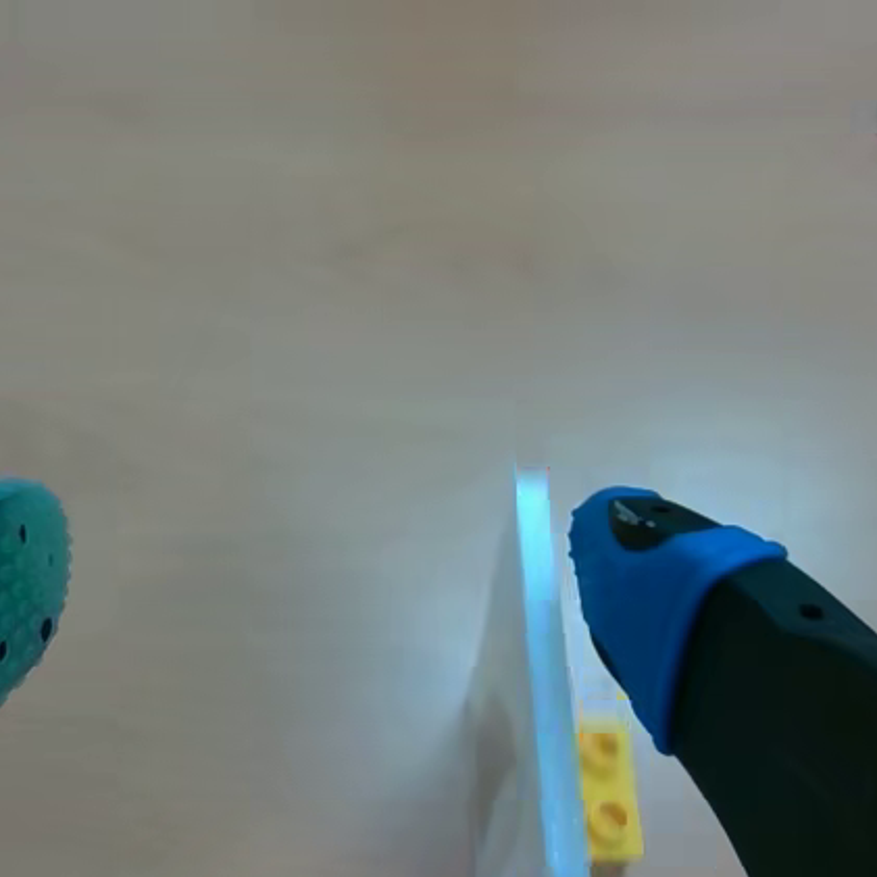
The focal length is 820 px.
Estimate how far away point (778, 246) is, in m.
0.31
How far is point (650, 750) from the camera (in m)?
0.22
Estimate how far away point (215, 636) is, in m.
0.24
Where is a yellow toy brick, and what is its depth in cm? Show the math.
Pixel: (603, 740)
Opposite edges: (599, 721), (618, 861)
Span in the image = sqrt((618 - 599)^2 + (861 - 721)^2) = 141 px
Real span: about 3.3 cm
Depth = focal length * real span / span in the image = 820 * 3.3 / 141 = 19.2 cm
